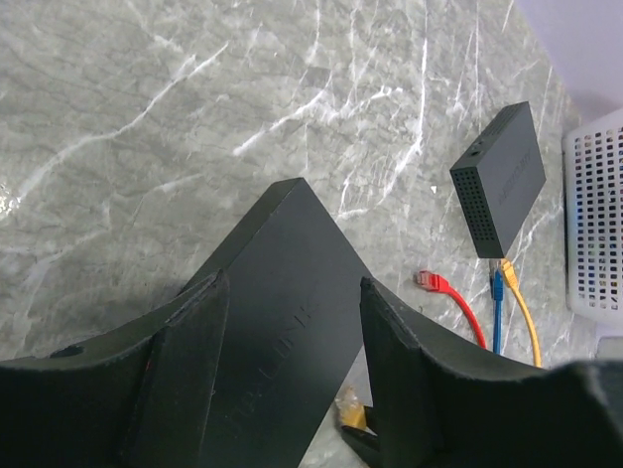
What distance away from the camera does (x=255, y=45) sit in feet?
0.70

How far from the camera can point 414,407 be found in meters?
0.07

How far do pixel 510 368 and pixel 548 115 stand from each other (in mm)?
599

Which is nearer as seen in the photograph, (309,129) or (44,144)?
(44,144)

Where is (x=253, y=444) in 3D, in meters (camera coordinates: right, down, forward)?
(-0.026, 0.096, 0.174)

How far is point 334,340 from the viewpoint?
21.2 cm

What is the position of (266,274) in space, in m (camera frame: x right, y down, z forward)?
(-0.021, 0.019, 0.182)

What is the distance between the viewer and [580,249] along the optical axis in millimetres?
564

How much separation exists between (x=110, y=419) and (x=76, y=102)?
5.41 inches

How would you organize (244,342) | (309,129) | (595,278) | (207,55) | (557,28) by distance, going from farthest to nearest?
(595,278) → (557,28) → (309,129) → (207,55) → (244,342)

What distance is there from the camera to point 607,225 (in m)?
0.53

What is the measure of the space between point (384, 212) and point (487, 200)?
12.0 centimetres

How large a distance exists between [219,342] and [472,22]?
413mm

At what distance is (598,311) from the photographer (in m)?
0.54

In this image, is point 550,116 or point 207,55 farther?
point 550,116

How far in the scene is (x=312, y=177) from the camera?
23.9 cm

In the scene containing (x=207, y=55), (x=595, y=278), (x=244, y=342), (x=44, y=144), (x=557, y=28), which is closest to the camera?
(x=44, y=144)

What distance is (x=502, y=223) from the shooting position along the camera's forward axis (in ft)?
1.20

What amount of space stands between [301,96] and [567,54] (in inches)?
20.24

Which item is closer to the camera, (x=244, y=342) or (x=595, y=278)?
(x=244, y=342)

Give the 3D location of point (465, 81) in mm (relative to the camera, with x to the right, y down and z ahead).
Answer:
(152, -149, 381)

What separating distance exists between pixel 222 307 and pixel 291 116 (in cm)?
13.3

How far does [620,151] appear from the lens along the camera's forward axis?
1.701 ft
